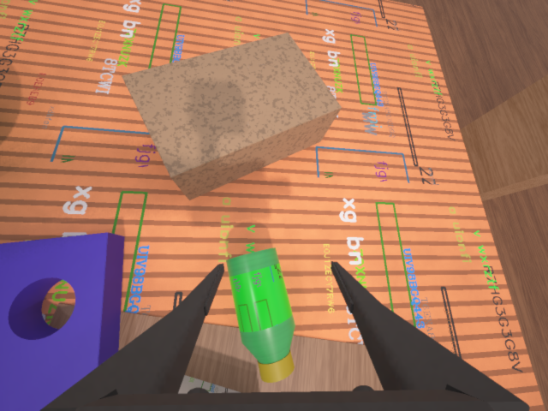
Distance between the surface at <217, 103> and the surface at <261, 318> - 0.199 m
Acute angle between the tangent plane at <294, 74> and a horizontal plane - 0°
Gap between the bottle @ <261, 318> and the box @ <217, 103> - 0.081 m
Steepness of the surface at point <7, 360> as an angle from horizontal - 0°
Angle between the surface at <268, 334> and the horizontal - 4°
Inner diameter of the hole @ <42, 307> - 0.045 m
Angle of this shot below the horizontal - 72°
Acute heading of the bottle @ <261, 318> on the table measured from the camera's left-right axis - 75°
